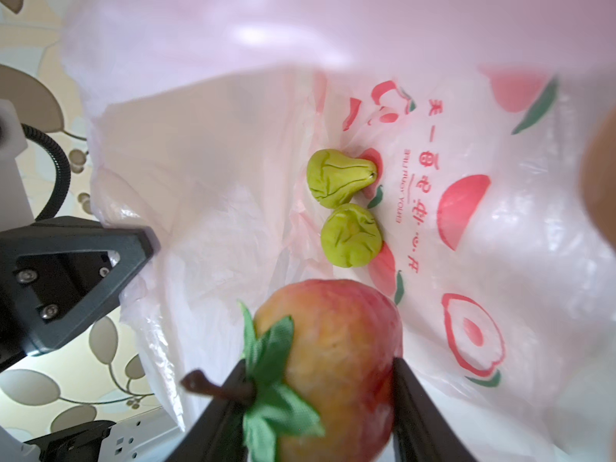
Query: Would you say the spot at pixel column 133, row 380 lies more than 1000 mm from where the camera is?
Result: No
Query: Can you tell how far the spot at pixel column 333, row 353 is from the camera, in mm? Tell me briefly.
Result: It's 76 mm away.
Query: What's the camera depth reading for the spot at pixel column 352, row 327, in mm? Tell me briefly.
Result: Maybe 80 mm.
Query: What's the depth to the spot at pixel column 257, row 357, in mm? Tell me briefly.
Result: Estimated at 79 mm.
